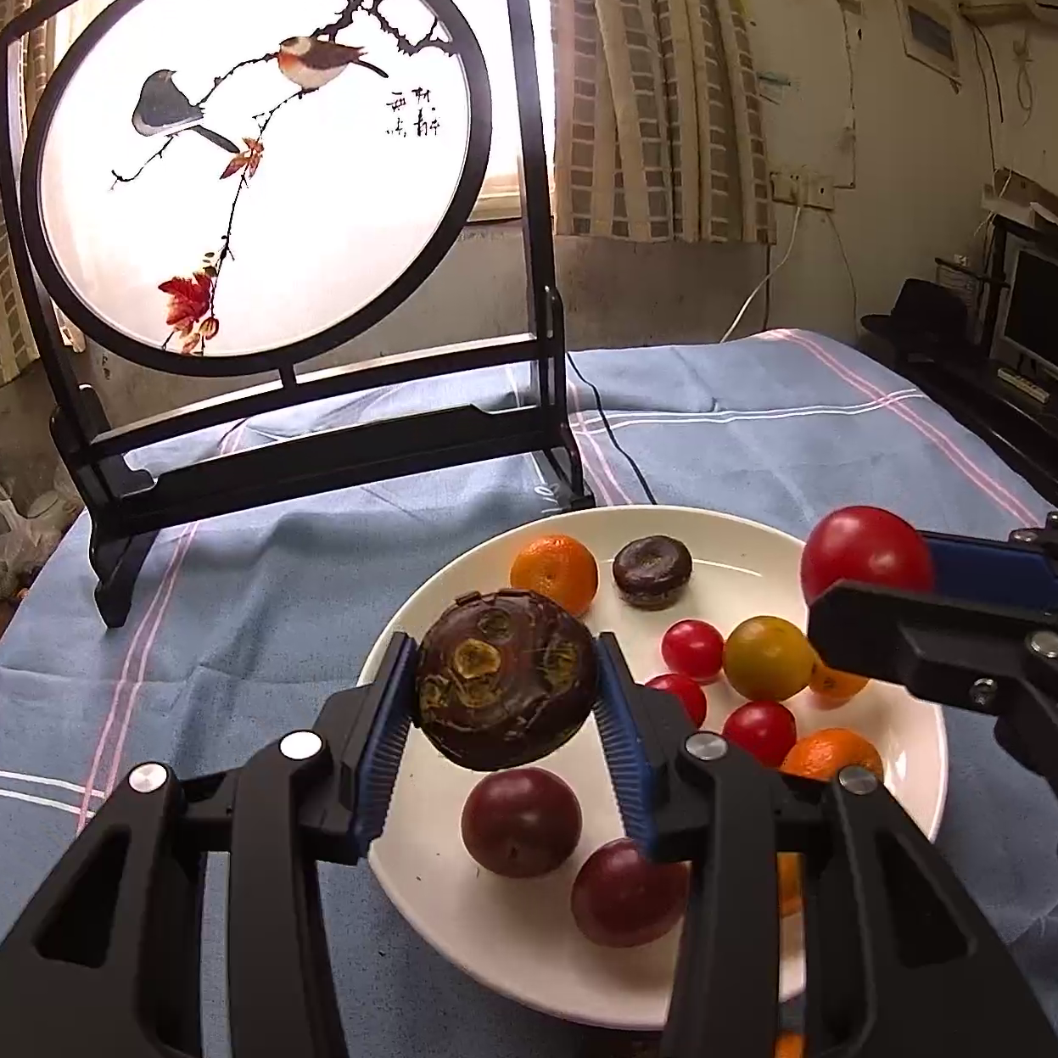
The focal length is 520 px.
Which direction in the image, down or up, should the white plate located at [511, 935] be moved toward the black stand located at [129, 506]?
[1] down
[2] up
[2] up
Down or up: in the picture, where is the dark wrinkled fruit located at [506, 663] compared with the white plate located at [511, 935]?
[1] down
[2] up
[2] up
Seen from the camera, does the black stand located at [129, 506] appear farther or closer than the dark wrinkled fruit located at [506, 663]?
[1] closer
[2] farther
[2] farther
What horizontal direction, left or right, takes the black stand located at [129, 506] to the white plate located at [511, 935] in this picture?
[1] right
[2] left
[1] right
